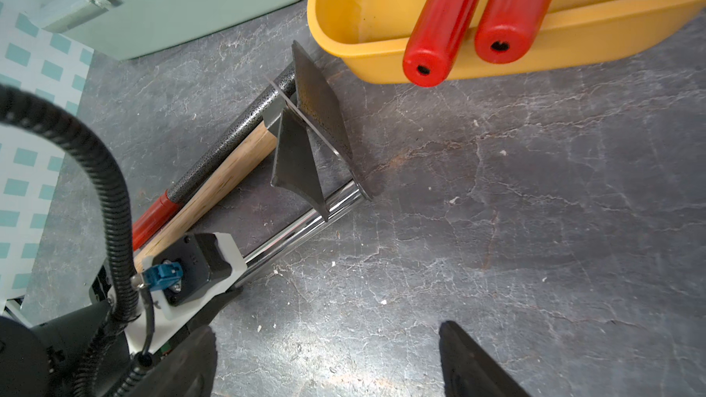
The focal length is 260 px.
gripper has to go right for the yellow box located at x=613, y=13? (Y/N) Y
Along the gripper's forward direction, how far do the fingertips have left to the yellow box in centimetres? 8.9cm
For the gripper to line up with the yellow box, what vertical move in the gripper frame is needed in centimetres? Up by 10.6cm
